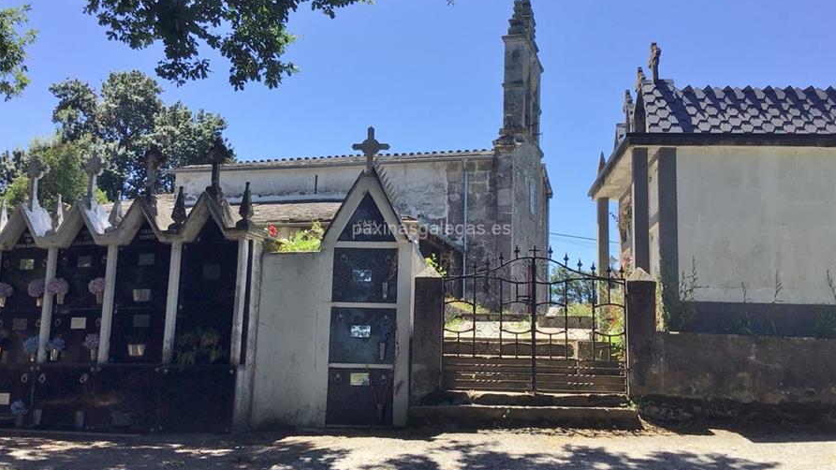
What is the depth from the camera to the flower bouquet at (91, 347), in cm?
936.7
